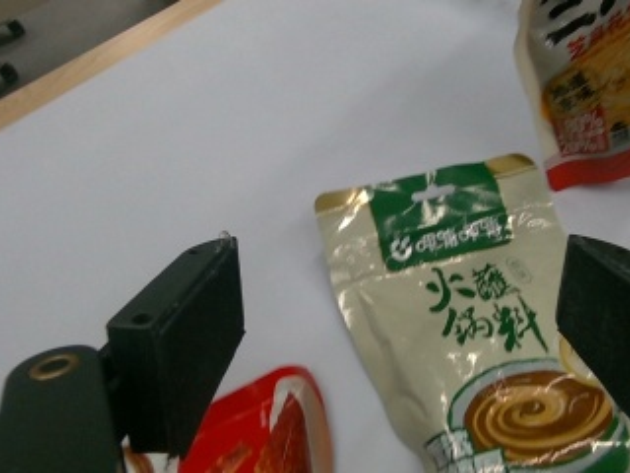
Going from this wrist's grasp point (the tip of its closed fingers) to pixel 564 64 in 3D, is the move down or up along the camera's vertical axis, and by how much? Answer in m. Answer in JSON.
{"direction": "up", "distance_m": 0.091}

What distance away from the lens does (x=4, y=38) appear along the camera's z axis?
1824 millimetres

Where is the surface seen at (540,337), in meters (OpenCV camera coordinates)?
(0.101, 0.045, 0.182)

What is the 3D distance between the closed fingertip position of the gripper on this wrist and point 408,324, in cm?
9.2

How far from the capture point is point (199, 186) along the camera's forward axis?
28.7cm

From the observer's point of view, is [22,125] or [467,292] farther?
[22,125]

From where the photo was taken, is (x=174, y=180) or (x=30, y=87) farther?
(x=30, y=87)

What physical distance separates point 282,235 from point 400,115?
12.4cm

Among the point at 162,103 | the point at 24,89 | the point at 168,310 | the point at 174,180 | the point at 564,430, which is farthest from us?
the point at 24,89

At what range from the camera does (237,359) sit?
8.33 inches

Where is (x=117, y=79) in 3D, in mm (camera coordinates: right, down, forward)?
(-168, -134, 380)

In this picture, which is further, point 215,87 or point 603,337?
point 215,87

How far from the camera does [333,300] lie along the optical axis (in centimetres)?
22.1

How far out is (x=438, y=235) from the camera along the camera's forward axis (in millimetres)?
223

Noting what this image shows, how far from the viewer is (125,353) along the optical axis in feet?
0.221

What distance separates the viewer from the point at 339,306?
21.9 centimetres

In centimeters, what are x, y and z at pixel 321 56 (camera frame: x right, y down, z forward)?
(0.6, -15.0, 35.6)

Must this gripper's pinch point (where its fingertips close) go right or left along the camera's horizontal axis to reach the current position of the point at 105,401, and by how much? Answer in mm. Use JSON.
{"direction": "left", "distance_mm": 47}

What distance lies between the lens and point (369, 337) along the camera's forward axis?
19.9cm

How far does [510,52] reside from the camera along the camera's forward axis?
0.322 metres

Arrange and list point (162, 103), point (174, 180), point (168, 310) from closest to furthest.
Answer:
point (168, 310) < point (174, 180) < point (162, 103)

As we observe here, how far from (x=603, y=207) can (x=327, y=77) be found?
0.714ft

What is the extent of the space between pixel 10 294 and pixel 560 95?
319 mm

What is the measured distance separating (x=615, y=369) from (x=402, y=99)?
264mm

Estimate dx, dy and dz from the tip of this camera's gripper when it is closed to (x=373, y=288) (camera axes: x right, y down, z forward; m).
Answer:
(0.009, 0.019, 0.102)

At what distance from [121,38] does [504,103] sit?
0.395 meters

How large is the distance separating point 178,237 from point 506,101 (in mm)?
238
